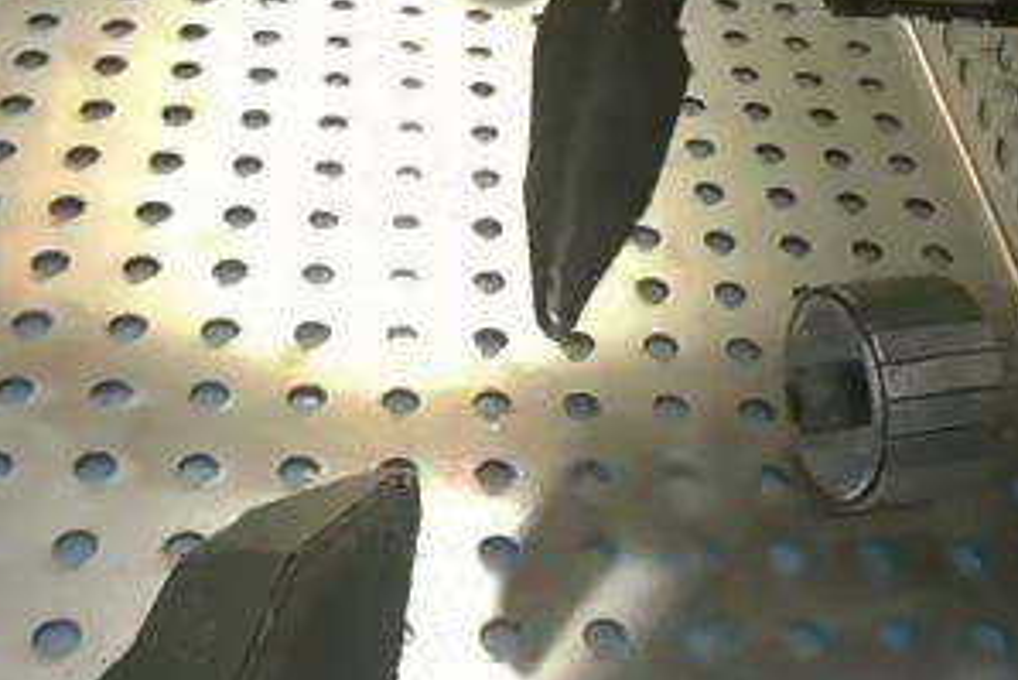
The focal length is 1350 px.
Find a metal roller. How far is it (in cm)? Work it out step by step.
Pixel: (893, 363)
Opposite edges: (883, 282), (915, 502)
Apparent size = sqrt((915 - 883)^2 + (502 - 282)^2) = 222 px
Actual size ≈ 3.6 cm
Distance = focal length * actual size / apparent size = 1350 * 3.6 / 222 = 21.9 cm
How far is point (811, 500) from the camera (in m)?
0.220
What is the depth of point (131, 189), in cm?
24.7
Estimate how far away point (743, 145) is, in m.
0.288
